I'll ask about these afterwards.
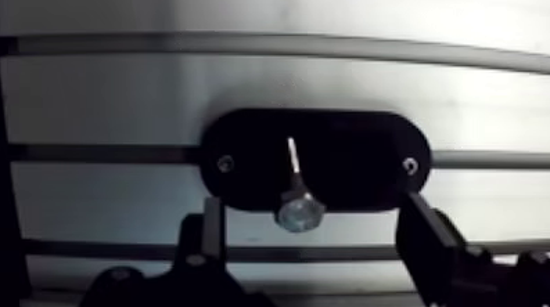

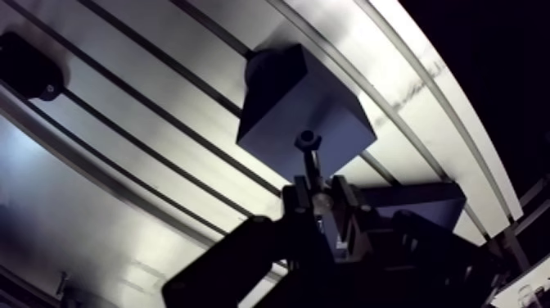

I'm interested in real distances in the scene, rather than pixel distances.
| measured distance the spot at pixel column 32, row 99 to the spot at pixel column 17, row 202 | 0.203 meters |
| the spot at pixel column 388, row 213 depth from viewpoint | 0.340 meters |
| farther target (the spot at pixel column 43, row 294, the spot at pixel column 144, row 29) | The spot at pixel column 43, row 294 |
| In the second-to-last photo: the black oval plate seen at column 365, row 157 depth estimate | 0.231 meters |
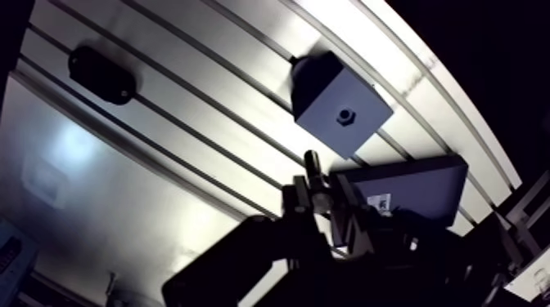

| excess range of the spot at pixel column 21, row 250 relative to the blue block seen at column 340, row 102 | 0.185 meters |
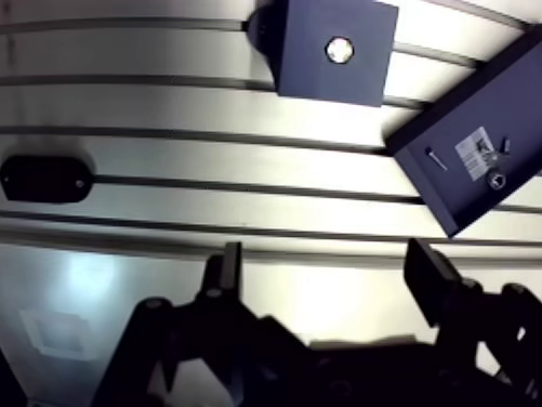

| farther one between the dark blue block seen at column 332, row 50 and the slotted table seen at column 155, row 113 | The slotted table |
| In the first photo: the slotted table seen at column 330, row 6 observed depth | 0.219 meters |
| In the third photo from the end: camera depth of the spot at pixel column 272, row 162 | 0.236 meters |
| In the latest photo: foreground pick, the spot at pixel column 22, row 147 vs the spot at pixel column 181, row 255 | The spot at pixel column 22, row 147 |
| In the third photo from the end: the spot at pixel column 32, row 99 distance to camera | 0.284 meters |
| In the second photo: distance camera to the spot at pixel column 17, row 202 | 0.376 meters |
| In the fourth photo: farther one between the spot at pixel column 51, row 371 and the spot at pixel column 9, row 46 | The spot at pixel column 51, row 371 |
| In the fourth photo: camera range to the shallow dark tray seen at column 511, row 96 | 0.348 meters |
